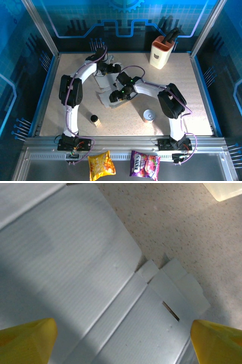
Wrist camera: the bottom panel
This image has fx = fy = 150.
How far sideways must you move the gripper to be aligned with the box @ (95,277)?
3.5 centimeters to the left.

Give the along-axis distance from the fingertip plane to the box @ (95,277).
9.0 centimeters.

